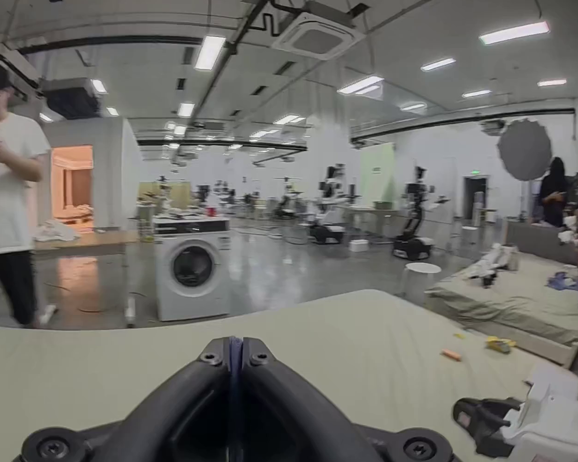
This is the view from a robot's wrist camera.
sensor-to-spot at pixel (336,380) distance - 0.65m
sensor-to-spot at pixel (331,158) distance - 7.30m
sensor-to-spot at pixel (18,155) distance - 0.64m
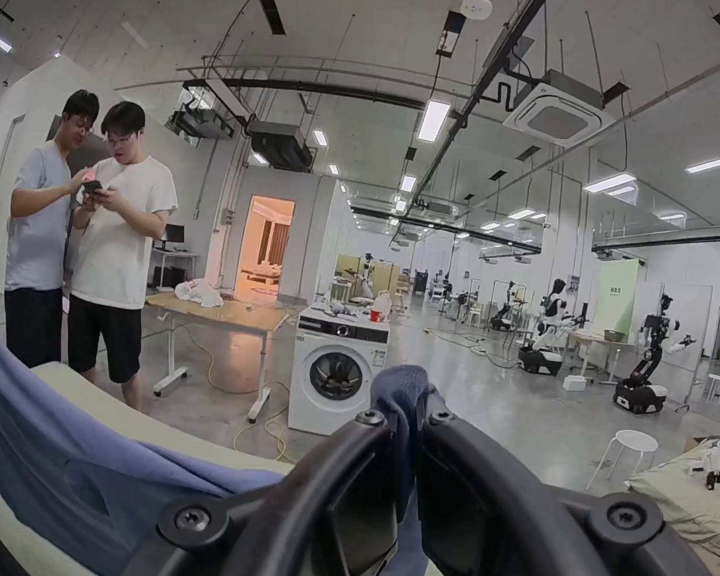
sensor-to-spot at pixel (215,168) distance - 5.83m
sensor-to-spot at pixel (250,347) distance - 3.50m
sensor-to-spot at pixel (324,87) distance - 3.78m
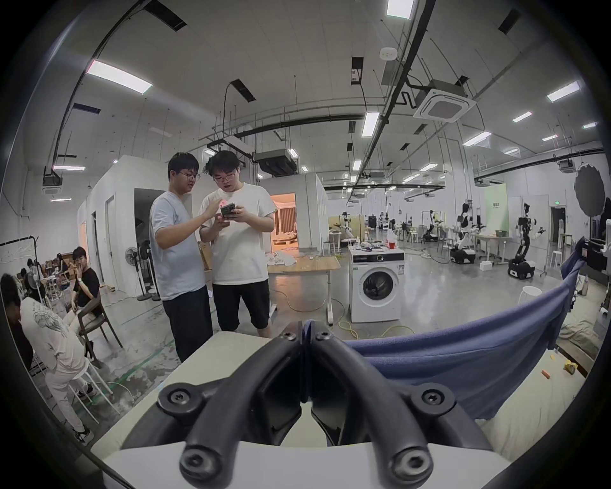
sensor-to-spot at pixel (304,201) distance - 6.61m
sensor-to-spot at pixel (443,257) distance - 4.34m
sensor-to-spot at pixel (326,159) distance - 7.79m
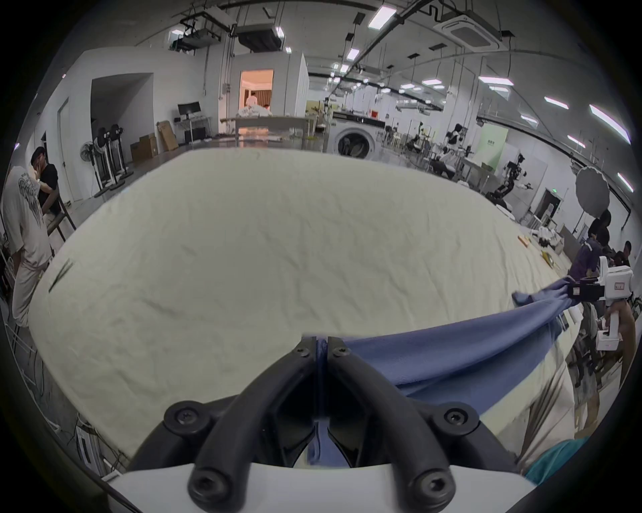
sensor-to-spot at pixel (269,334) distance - 0.19m
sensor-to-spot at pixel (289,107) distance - 4.84m
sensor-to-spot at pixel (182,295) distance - 0.20m
